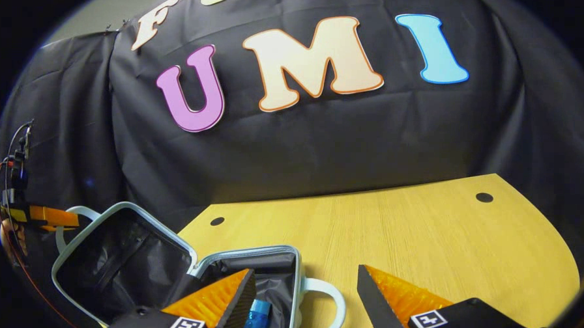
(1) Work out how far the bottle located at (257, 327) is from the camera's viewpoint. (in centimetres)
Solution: 23.6 cm
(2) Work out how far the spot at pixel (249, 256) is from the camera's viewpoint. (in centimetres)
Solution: 38.0 cm
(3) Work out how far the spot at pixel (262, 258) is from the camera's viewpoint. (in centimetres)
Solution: 37.1 cm
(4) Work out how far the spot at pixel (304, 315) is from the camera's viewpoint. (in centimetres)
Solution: 27.3 cm
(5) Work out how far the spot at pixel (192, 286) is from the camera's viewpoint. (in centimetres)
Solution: 31.8 cm
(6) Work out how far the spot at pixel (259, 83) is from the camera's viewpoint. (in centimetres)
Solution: 61.0 cm
